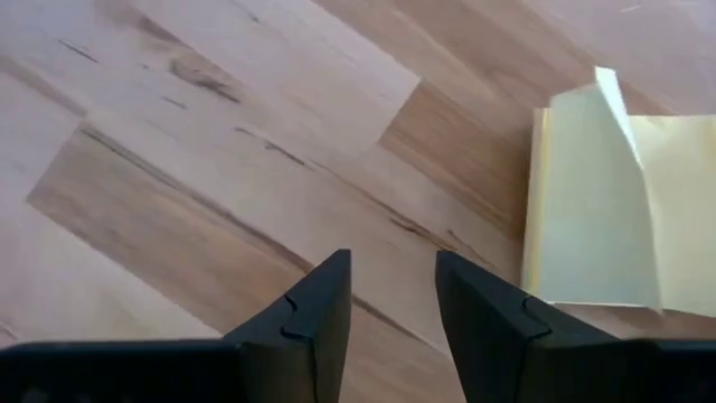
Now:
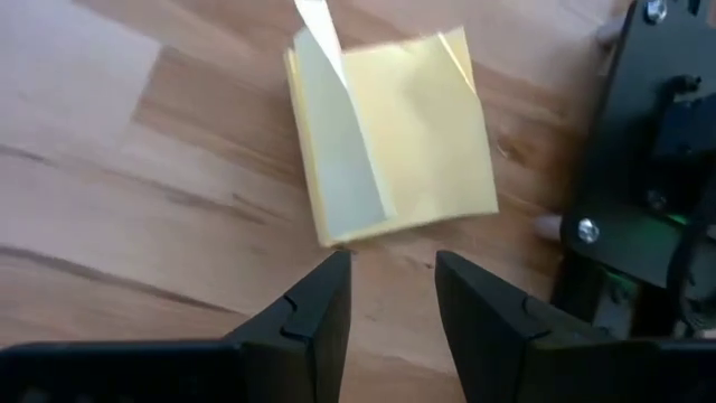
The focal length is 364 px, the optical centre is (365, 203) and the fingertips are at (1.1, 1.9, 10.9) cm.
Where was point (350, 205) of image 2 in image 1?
[577, 277]
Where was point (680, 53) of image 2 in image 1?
out of view
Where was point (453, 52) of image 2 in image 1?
out of view
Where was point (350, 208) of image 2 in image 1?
[575, 280]
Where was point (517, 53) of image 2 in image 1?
out of view
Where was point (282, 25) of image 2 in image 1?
[531, 78]
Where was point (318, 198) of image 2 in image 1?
[535, 256]
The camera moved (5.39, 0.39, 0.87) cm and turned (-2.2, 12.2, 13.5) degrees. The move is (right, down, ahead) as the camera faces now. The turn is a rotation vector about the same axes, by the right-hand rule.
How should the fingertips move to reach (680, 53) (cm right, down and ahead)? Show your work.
Same point in image 1: out of view, so can't triangulate
Depth by eye ~ 16.2 cm
Right of the camera ~ 14.2 cm
Down from the camera ~ -6.8 cm
Offset = (right, down, depth) - fingertips = (14.2, -6.8, 16.2) - (1.1, 1.9, 10.9) = (13.1, -8.7, 5.3) cm
Between the fingers? no
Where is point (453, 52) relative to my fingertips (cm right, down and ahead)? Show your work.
Same point in image 1: out of view, so can't triangulate
Depth by eye ~ 14.9 cm
Right of the camera = (x - centre x) * depth / focal length = (453 - 365) * 14.9 / 364 = 3.6 cm
Down from the camera = (y - centre y) * depth / focal length = (52 - 203) * 14.9 / 364 = -6.2 cm
Offset = (right, down, depth) - fingertips = (3.6, -6.2, 14.9) - (1.1, 1.9, 10.9) = (2.5, -8.1, 4.0) cm
Between the fingers? no
